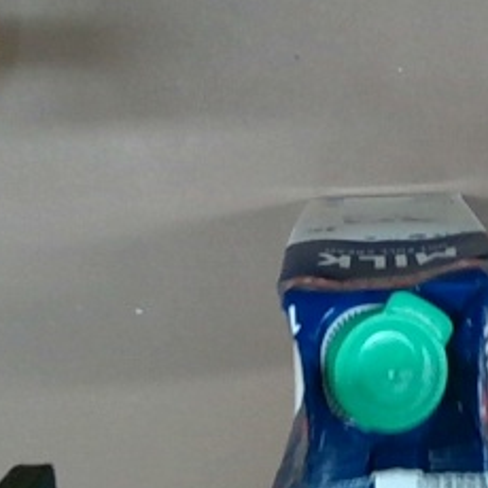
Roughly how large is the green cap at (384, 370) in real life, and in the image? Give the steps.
Real size ≈ 3.5 cm
Edges: (377, 431), (394, 292)
Size in the image = √((394 − 377)² + (431 − 292)²) = 140 px
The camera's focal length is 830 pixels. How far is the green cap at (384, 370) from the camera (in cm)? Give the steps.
Distance from the camera = focal length × real size ÷ size in the image = 830 × 3.5 ÷ 140 = 20.8 cm
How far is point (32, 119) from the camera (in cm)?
39.2
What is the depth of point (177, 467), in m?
0.42
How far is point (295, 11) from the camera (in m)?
0.38
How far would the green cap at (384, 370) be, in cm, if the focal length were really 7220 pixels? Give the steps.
Distance from the camera = focal length × real size ÷ size in the image = 7220 × 3.5 ÷ 140 = 180.5 cm
